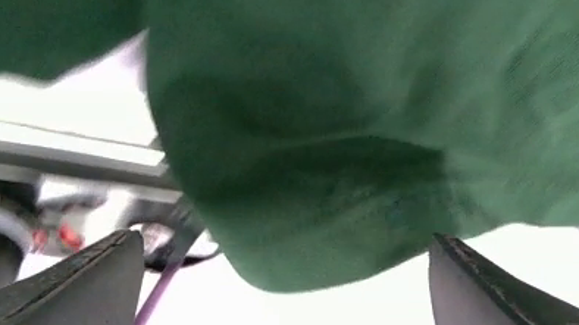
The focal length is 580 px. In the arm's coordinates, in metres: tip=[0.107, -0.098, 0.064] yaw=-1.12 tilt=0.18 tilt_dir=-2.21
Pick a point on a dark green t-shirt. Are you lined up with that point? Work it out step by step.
Dark green t-shirt: pixel (456, 27)
Spot straight below the gripper: (276, 143)
Offset right in the image: about 0.046 m
Offset up in the image: about 0.033 m
Image right, in the arm's axes = (cos(yaw), sin(yaw)) = (cos(-1.12), sin(-1.12)) = (0.436, -0.900)
Image up, in the arm's axes = (-sin(yaw), cos(yaw)) = (0.900, 0.436)
Move = offset right * image right + offset up * image up = 0.046 * (0.436, -0.900) + 0.033 * (0.900, 0.436) = (0.050, -0.027) m
Target = tip + move = (0.107, -0.098) + (0.050, -0.027) = (0.157, -0.125) m
Distance to move = sqrt(0.050^2 + (-0.027)^2) = 0.057 m
Lined up (within 0.02 m)? 0.057 >= 0.02, so no
